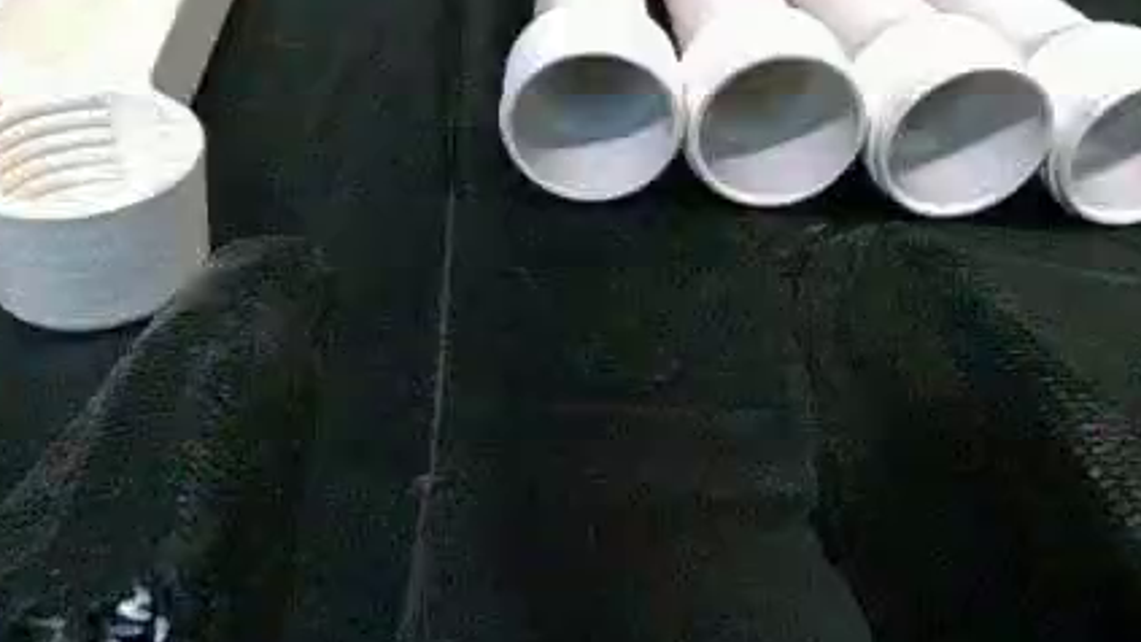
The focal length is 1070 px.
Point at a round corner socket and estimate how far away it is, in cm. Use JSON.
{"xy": [594, 120], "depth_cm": 33.0}
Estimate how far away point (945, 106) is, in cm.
32.4
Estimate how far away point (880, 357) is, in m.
0.089
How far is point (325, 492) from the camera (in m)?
0.241
